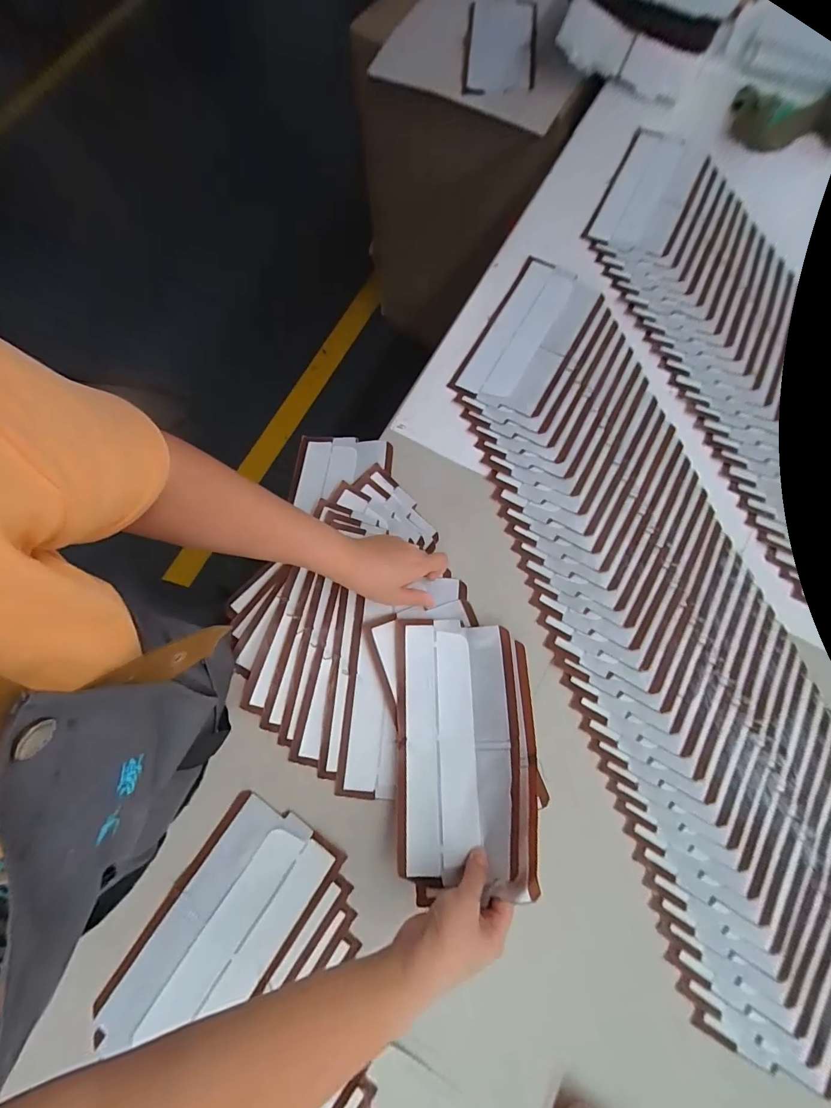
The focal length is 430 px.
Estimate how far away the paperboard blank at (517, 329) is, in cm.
57.3
